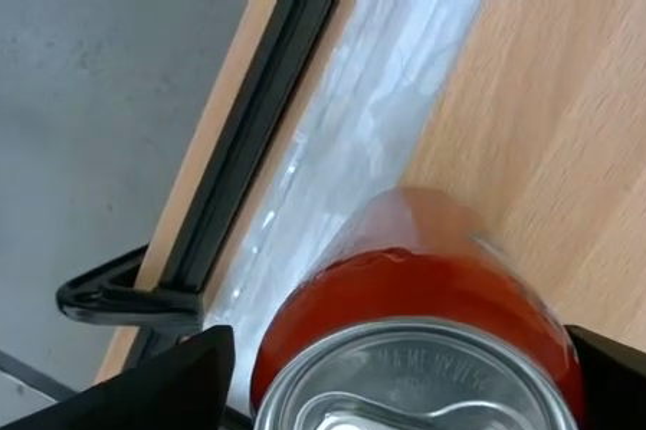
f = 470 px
- distance from camera to the orange-red can located at (415, 311) (centimeters)? Number only.
= 7.2
- In image space from the wrist cam, does the gripper go up or down toward the orange-red can located at (415, 311)?
= up
